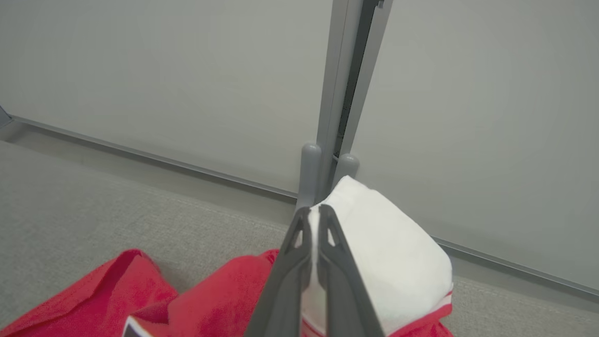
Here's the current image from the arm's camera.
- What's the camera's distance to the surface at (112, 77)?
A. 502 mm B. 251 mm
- A. 502 mm
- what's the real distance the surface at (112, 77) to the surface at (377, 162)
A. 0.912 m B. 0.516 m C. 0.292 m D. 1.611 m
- B. 0.516 m
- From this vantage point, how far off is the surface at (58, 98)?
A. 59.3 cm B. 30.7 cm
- A. 59.3 cm
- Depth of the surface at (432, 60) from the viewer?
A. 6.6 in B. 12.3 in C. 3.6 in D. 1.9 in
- B. 12.3 in
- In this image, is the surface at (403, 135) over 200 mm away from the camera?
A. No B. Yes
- B. Yes
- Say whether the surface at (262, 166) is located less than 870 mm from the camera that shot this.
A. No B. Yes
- B. Yes
